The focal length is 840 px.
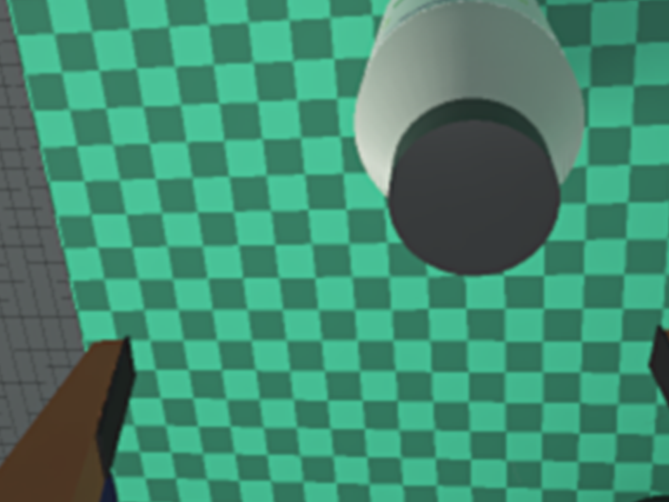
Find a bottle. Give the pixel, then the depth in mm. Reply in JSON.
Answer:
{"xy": [469, 142], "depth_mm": 142}

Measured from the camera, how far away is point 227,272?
315 millimetres

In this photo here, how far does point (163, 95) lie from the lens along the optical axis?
0.28 metres

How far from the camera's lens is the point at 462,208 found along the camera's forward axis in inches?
5.81

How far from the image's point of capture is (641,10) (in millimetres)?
253

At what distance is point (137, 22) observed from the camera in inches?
10.79

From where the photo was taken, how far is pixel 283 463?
354 mm
